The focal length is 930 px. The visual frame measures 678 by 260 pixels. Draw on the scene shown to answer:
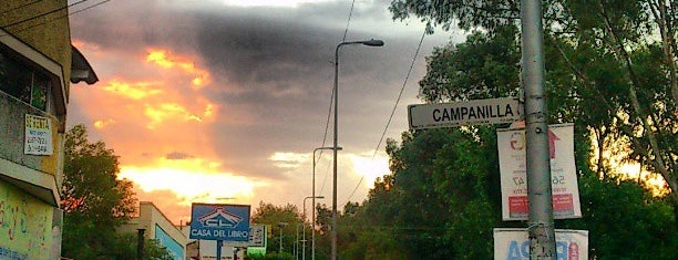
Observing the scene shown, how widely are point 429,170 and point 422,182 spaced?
155cm

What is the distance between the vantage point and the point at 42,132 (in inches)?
818

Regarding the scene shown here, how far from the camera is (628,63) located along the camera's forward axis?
27000 mm

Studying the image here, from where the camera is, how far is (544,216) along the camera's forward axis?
8469 mm

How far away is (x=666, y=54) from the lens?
26.9m

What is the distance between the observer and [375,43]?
3347 cm

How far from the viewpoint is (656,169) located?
29.8 meters

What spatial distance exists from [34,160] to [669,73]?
18.5m

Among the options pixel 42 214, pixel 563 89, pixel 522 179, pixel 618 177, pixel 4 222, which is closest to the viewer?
pixel 522 179

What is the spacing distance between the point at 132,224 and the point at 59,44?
39.0m

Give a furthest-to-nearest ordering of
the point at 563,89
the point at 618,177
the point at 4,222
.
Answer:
1. the point at 618,177
2. the point at 563,89
3. the point at 4,222

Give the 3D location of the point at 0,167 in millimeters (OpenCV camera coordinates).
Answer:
(-6601, 735, 18203)

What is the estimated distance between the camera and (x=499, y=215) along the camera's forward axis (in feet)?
111

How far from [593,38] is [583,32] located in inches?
19.6

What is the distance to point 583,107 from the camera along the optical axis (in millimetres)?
29797

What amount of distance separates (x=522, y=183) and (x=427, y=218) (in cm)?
4915

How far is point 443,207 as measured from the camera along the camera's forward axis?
5703cm

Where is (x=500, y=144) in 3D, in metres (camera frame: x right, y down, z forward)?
(1.59, 0.14, 9.18)

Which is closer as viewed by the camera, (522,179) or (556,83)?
(522,179)

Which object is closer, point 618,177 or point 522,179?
point 522,179

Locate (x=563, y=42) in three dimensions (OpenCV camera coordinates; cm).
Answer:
(699, -273, 2908)

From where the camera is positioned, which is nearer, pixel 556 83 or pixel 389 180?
pixel 556 83

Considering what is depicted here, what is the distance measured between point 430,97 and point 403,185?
10.2 meters
